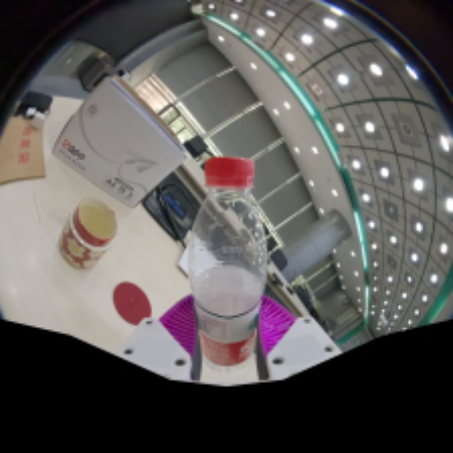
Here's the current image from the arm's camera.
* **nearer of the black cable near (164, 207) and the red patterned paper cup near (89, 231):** red patterned paper cup
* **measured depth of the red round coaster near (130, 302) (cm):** 27.4
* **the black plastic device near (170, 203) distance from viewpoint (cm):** 60.5
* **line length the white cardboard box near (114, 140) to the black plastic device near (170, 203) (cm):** 33.3
